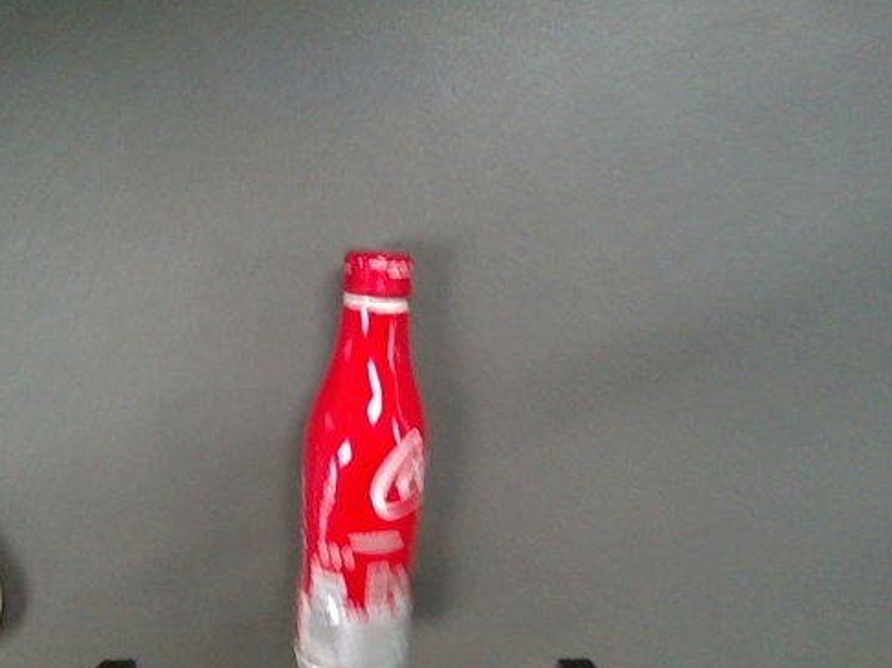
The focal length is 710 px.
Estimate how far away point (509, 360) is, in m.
0.318
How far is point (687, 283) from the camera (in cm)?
31.1
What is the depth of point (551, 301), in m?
0.311
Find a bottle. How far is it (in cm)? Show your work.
Location: (366, 428)
Opposite edges: (303, 467), (422, 477)
Size in the image = sqrt((422 - 303)**2 + (477 - 467)**2) = 119 px
Real size ~ 4.9 cm
Distance = focal length * real size / size in the image = 710 * 4.9 / 119 = 29.2 cm
